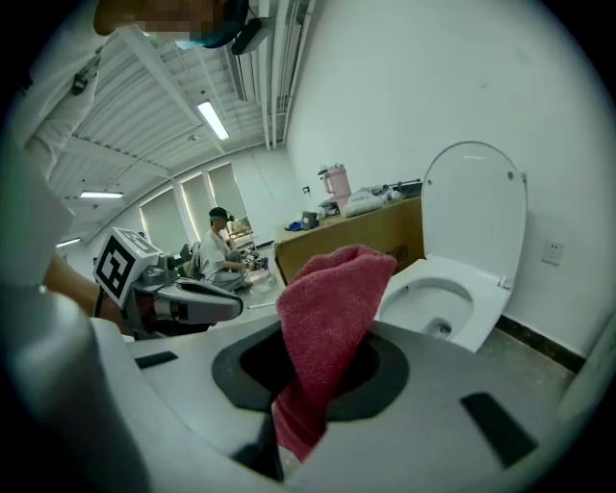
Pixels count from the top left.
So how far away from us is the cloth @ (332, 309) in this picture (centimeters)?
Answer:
The cloth @ (332, 309) sits about 7.1 cm away.
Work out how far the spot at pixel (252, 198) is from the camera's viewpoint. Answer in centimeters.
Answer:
Approximately 361.4 cm.
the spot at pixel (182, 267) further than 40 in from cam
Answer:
Yep.
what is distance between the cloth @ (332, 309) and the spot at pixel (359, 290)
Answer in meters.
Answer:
Around 0.018 m.
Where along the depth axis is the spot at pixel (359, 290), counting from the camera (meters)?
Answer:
Roughly 0.074 m.
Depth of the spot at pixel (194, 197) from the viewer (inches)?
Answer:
Roughly 131.3 in.
